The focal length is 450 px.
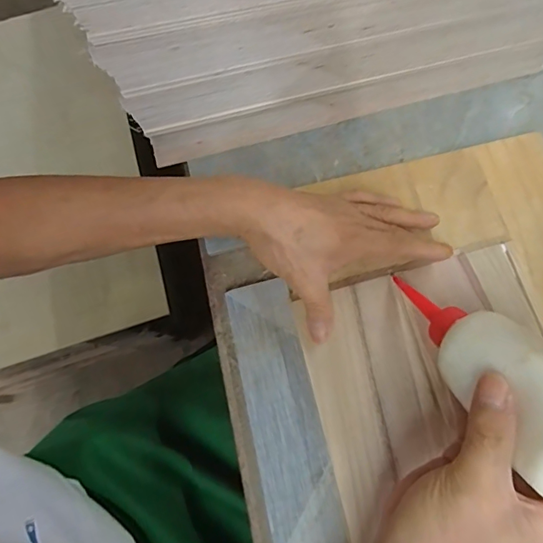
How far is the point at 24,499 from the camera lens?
0.29 meters

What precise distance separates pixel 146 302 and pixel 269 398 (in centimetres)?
34.7

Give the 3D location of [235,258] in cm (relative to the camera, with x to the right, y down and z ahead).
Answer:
(-2.9, -1.4, 40.5)

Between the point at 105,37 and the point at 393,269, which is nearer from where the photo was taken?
the point at 105,37

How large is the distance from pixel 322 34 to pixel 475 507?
11.75 inches

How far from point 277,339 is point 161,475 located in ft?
0.50

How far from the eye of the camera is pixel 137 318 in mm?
656

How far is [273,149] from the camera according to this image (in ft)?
1.35

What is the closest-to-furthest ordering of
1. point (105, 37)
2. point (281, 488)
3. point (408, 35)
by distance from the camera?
1. point (105, 37)
2. point (408, 35)
3. point (281, 488)

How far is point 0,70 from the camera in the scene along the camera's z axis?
2.627ft

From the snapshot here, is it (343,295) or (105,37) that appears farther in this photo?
(343,295)

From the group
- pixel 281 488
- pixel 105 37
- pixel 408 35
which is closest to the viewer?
pixel 105 37

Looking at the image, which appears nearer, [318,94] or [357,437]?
[357,437]

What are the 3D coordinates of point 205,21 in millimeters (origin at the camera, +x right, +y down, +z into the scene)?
(-41, -160, 275)

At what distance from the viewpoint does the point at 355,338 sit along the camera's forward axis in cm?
35.0

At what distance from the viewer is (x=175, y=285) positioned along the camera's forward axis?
94.1cm

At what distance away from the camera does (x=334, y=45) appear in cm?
31.4

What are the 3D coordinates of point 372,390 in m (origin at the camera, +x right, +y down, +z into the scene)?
(0.077, 0.086, 0.338)

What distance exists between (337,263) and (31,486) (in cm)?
23.3

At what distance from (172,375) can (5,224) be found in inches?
9.69

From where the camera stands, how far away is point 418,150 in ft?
1.30

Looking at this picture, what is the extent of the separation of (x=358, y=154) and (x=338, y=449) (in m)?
0.25

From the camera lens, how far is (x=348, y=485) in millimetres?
332
